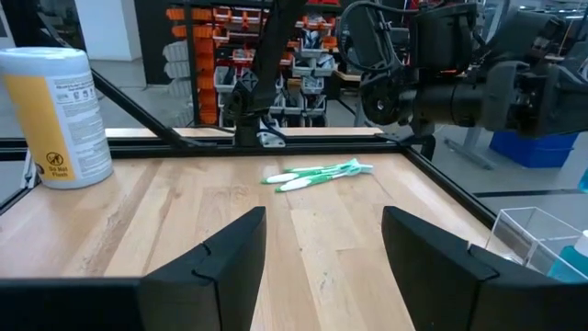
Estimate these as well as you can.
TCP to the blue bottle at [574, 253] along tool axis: 15.0 cm
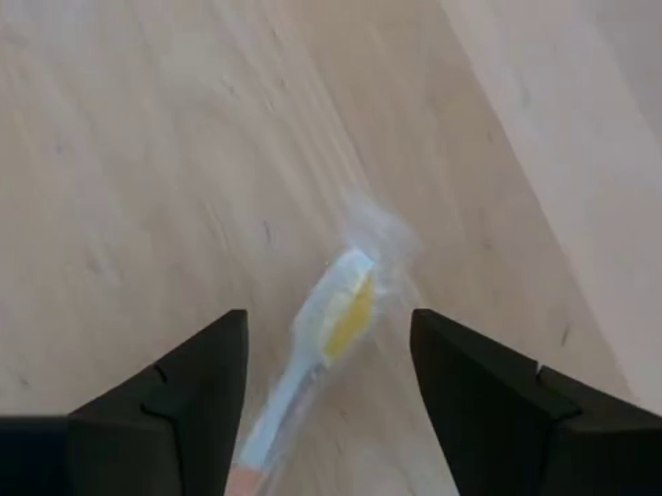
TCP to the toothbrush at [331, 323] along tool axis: 1.7 cm
